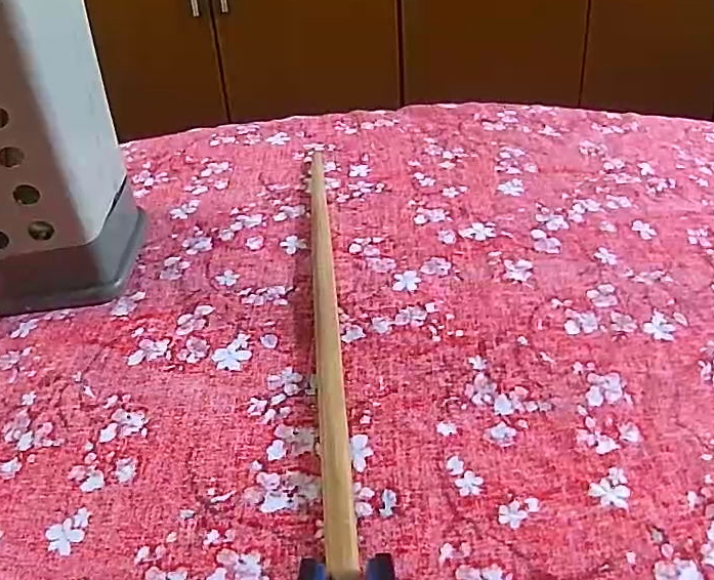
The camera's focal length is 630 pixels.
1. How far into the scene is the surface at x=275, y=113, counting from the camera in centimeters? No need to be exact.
138
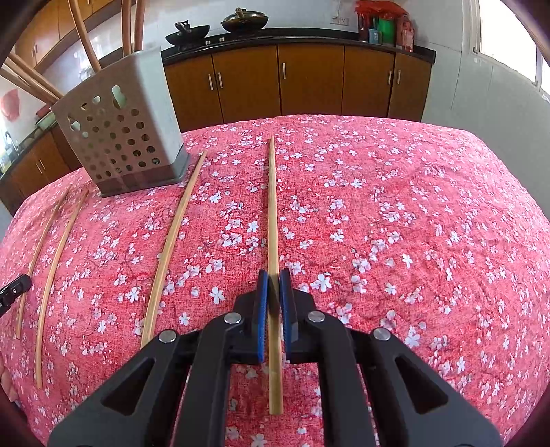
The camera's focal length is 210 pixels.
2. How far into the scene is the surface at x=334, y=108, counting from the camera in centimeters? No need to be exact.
126
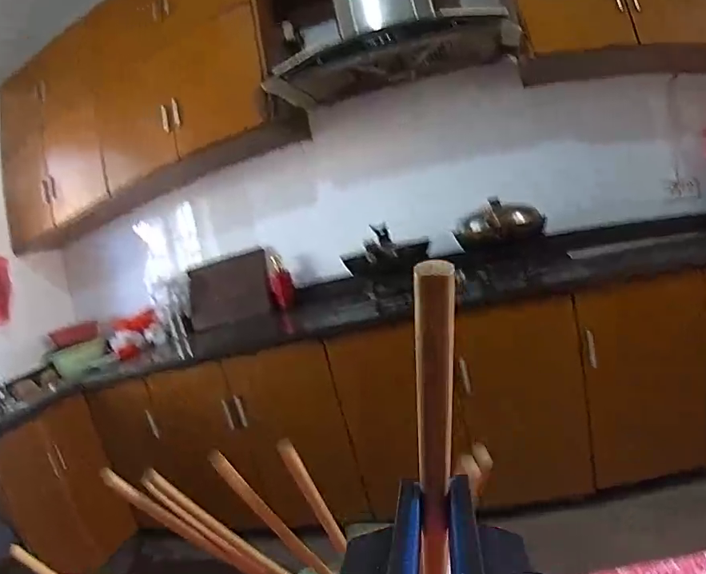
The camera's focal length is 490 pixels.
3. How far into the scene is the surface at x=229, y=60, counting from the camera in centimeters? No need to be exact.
172
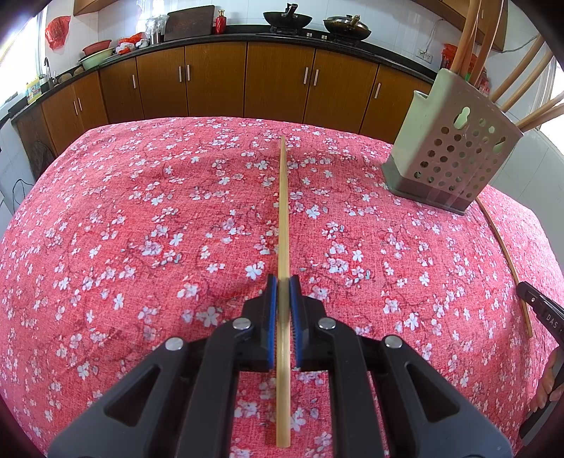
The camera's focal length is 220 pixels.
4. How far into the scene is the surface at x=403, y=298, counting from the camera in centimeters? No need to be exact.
13
